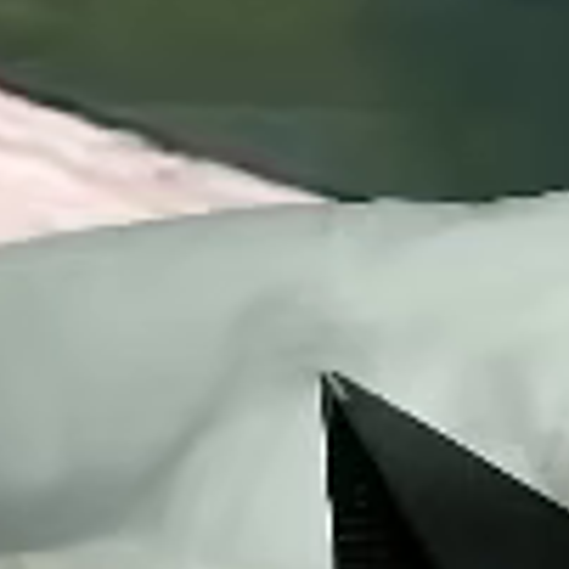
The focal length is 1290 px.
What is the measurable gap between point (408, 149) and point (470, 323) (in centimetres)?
3.3

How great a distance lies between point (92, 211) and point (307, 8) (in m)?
0.049

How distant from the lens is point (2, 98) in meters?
0.207

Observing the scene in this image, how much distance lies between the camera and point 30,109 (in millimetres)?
209

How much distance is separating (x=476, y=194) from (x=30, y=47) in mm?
80

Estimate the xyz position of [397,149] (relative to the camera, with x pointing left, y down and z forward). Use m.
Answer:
(-0.019, -0.023, 0.223)

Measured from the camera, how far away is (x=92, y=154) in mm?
212

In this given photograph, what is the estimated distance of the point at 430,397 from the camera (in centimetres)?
23.1

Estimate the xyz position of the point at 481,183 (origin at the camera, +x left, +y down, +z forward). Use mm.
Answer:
(-34, -17, 228)

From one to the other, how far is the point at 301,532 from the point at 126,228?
62 mm

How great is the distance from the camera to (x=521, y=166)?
228 millimetres

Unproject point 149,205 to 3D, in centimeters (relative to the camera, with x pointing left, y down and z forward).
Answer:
(2.3, -1.3, 21.6)

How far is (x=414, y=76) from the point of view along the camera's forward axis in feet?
0.726

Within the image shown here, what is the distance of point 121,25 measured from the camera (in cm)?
20.9

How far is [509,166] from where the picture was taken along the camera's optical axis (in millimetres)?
228

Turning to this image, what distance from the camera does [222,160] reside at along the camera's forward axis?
0.217 meters

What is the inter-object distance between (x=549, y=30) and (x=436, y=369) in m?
0.061
